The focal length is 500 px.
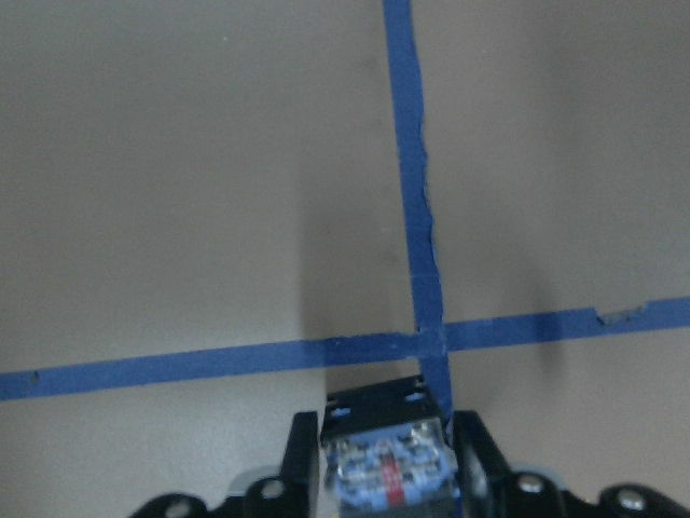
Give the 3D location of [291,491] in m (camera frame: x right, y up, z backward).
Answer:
(-0.012, -0.051, -0.111)

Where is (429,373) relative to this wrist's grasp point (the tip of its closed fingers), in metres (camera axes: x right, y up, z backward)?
(0.016, 0.020, -0.008)

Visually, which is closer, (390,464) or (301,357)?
(390,464)

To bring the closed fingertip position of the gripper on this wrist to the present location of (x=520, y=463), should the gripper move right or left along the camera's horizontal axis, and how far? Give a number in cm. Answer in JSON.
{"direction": "right", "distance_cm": 4.7}

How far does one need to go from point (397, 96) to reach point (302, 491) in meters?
0.118

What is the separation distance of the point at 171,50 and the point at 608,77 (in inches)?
5.49

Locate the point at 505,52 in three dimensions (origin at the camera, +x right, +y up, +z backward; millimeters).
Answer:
(50, 65, -157)

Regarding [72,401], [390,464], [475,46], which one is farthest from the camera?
[72,401]

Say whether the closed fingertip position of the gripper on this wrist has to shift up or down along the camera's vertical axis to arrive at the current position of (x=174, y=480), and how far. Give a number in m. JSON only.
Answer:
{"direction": "down", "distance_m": 0.021}

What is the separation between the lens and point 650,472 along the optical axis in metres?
0.167

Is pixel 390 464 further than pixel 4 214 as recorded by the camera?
No

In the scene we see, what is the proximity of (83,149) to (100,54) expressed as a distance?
0.032 metres

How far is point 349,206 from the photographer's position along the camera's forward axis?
0.165 m

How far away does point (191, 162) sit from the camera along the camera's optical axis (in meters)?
0.166

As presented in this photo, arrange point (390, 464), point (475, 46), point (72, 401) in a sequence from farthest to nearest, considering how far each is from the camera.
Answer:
1. point (72, 401)
2. point (475, 46)
3. point (390, 464)

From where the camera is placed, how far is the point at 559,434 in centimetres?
16.8

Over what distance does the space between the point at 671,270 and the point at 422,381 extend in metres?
0.088

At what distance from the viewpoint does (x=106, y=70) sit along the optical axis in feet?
0.541

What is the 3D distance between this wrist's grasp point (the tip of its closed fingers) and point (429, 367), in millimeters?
28

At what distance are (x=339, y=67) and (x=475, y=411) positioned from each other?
0.400 feet

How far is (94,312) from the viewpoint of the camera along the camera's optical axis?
0.174 metres

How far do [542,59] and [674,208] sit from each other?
6.3 cm

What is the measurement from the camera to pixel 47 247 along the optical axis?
172 millimetres

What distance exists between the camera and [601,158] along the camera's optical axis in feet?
0.520

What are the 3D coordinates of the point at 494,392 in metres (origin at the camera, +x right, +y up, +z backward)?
(0.050, -0.044, -0.168)

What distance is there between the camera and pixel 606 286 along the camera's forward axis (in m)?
0.162
